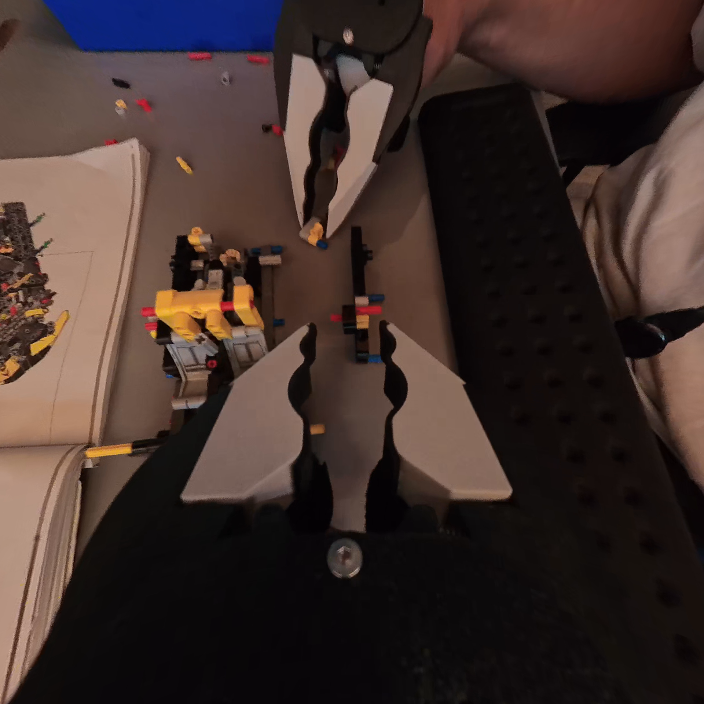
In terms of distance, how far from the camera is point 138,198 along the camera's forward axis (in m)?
0.252

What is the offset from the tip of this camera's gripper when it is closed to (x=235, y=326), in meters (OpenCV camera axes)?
(-0.069, -0.001, 0.021)

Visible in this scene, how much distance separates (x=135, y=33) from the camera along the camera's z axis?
308mm

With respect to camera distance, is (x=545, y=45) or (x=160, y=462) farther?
(x=545, y=45)

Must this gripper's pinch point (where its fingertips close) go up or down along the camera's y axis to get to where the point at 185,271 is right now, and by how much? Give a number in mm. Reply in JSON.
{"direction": "up", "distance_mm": 42}

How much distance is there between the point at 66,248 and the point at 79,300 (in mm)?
54

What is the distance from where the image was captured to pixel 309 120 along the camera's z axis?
0.199m

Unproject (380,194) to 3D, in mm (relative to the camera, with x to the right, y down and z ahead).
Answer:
(25, -140, 262)

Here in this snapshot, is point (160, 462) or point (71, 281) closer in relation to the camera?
point (160, 462)

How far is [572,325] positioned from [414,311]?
0.337 ft

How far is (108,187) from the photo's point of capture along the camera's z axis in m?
0.257

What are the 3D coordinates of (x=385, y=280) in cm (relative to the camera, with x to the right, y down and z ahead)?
(2.7, -5.7, 23.4)

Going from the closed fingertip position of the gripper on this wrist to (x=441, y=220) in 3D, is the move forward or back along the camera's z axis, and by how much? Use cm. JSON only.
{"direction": "forward", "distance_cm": 8.9}

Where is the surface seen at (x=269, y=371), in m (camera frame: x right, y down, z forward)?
(-0.028, 0.007, 0.099)

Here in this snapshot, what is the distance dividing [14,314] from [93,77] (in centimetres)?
27.7

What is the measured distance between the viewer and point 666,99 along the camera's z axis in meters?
0.289

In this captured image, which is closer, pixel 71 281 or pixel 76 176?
pixel 71 281

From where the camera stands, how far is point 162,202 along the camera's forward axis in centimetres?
25.6

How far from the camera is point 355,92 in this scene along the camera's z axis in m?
0.186

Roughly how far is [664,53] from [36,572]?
568mm

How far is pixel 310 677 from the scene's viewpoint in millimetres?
38

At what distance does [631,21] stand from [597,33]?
23 millimetres

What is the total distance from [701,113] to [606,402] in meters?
0.211

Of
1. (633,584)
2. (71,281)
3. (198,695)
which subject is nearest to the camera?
(198,695)

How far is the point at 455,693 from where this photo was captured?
3.7 cm

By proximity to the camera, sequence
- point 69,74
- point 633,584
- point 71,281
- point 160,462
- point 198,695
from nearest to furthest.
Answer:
point 198,695, point 160,462, point 633,584, point 71,281, point 69,74

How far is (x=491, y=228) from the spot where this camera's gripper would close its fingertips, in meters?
0.151
